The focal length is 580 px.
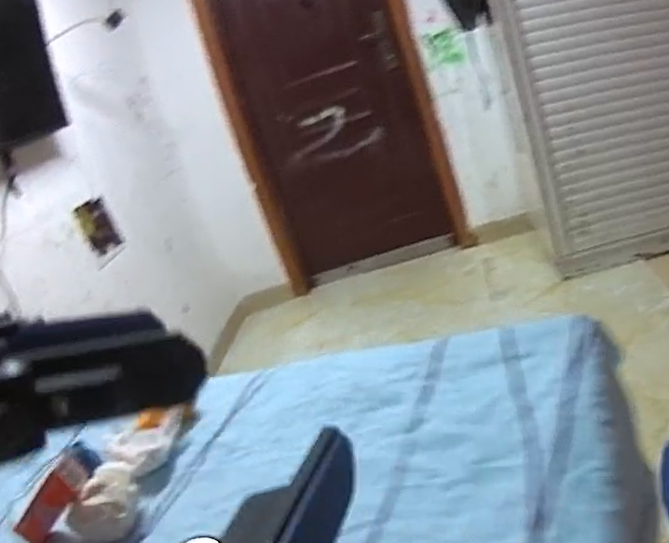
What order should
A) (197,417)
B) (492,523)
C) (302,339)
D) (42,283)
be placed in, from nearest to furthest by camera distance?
(492,523) → (197,417) → (42,283) → (302,339)

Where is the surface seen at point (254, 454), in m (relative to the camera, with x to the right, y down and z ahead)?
(-0.057, 0.118, 0.367)

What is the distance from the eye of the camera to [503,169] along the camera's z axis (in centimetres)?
242.0

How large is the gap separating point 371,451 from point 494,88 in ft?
6.815

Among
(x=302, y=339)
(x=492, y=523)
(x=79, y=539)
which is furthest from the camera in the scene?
(x=302, y=339)

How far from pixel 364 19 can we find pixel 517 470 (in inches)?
92.64

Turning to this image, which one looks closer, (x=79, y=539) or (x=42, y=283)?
(x=79, y=539)

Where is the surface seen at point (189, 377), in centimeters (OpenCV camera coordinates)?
(-3.7, 2.5, 13.9)

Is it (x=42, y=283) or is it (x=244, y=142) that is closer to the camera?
(x=42, y=283)

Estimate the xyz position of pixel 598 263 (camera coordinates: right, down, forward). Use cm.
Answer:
(93.6, -3.7, 189.6)

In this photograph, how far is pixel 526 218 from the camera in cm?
247.0

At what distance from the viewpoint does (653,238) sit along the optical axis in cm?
181.7

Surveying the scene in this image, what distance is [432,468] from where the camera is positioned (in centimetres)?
28.8

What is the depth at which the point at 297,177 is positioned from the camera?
2608mm

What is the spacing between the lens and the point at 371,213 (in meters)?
2.617

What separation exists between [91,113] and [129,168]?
0.283 m

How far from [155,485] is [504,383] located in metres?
0.255

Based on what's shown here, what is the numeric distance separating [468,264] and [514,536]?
220.7 centimetres

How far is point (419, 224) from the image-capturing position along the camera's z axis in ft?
8.521

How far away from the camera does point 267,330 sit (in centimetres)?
253.2

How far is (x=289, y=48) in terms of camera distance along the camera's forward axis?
240.1 cm

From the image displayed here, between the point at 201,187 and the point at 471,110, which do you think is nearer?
the point at 471,110

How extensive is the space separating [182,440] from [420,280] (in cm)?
202.9
